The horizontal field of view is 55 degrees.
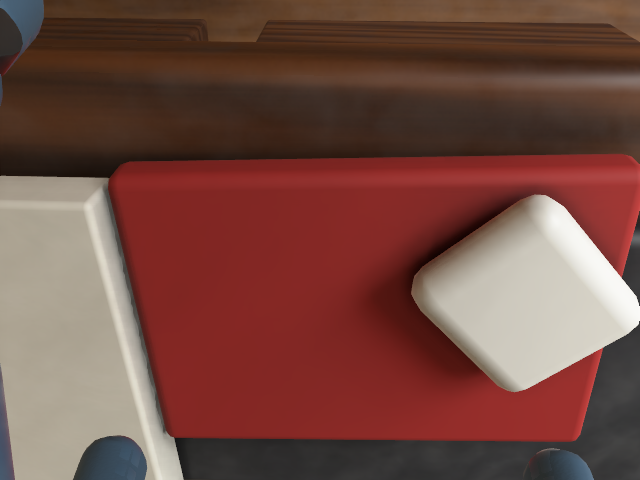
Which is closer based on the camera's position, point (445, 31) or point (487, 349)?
point (487, 349)

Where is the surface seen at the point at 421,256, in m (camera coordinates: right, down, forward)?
(0.055, 0.009, 0.332)

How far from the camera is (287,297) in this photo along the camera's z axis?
1.150ft

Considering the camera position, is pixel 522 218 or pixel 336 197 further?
pixel 336 197

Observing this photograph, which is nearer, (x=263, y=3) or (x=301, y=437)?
(x=301, y=437)

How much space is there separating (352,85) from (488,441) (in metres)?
0.277

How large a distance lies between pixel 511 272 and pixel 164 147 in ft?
0.680

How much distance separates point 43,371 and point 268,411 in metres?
0.142

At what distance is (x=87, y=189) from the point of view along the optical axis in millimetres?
324

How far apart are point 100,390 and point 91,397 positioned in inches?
0.39

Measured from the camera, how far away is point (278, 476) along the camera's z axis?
47.5 centimetres

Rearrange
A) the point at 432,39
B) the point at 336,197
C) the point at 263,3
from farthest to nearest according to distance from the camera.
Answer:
the point at 263,3 > the point at 432,39 > the point at 336,197

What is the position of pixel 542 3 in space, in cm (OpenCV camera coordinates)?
(37.8, -40.2, 103.8)

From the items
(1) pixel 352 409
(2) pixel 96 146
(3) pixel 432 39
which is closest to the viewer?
(2) pixel 96 146

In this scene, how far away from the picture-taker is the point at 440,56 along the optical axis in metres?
0.342

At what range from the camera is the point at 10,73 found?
34.2 cm

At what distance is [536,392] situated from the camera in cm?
38.0

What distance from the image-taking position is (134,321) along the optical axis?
36.8 centimetres

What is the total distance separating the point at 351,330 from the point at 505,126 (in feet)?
0.480

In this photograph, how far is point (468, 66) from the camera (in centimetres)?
33.4

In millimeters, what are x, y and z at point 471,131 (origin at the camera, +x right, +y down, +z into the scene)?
(86, -62, 346)

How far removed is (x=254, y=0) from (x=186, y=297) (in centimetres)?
83.3

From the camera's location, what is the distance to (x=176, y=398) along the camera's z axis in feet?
1.301
